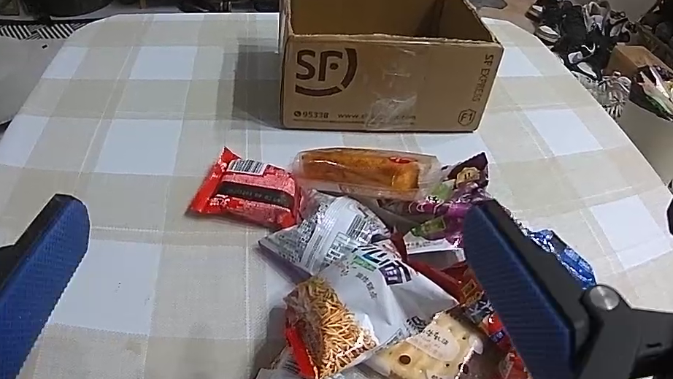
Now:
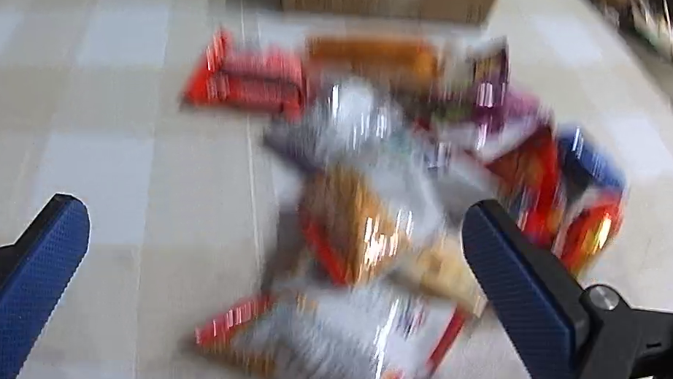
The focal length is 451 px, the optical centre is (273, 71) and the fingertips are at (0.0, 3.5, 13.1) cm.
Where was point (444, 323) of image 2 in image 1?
out of view
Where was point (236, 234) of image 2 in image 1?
[230, 331]
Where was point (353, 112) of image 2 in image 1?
[336, 225]
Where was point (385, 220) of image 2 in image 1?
[351, 321]
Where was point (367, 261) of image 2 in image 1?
[332, 356]
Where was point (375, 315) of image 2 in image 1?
out of view
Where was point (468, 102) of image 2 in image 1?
[444, 213]
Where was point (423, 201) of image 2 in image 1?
[388, 306]
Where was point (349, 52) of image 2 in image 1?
[338, 167]
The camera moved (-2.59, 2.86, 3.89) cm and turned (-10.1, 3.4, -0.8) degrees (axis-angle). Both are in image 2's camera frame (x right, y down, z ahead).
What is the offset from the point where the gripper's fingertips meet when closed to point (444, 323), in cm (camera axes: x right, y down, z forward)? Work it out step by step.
In image 1: out of view, so can't triangulate
Depth ≈ 19.0 cm
Right of the camera ≈ 8.6 cm
Down from the camera ≈ 12.8 cm
From the fingertips = (right, down, depth) − fingertips = (8.6, 12.8, 19.0) − (0.0, 3.5, 13.1) = (8.6, 9.3, 5.9) cm
Between the fingers? no
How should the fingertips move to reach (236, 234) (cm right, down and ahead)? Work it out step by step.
In image 1: (230, 331)
Lens distortion: too large to triangulate
Depth ≈ 25.1 cm
Right of the camera ≈ -2.2 cm
Down from the camera ≈ 9.5 cm
From the fingertips = (right, down, depth) − fingertips = (-2.2, 9.5, 25.1) − (0.0, 3.5, 13.1) = (-2.2, 6.0, 12.0) cm
Between the fingers? no
